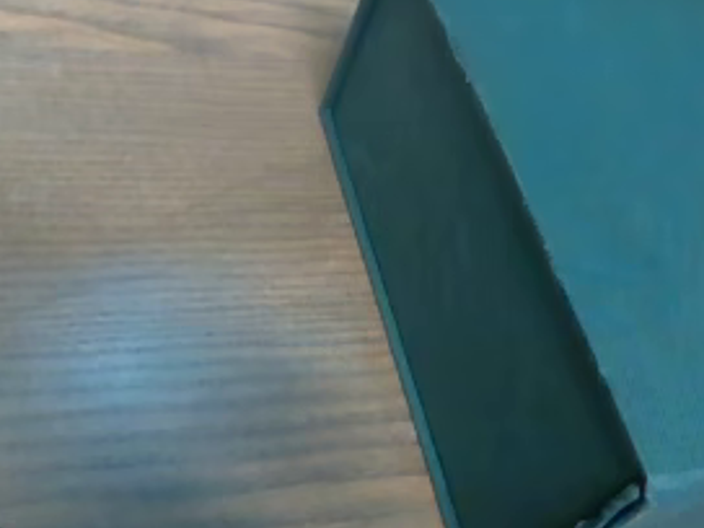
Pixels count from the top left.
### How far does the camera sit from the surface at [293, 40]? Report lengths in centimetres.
33.3

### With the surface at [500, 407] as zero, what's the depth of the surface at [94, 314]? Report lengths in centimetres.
3.2

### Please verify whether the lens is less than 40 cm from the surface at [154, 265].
yes

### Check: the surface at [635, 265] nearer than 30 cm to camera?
yes

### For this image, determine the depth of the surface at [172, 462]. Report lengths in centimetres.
21.8

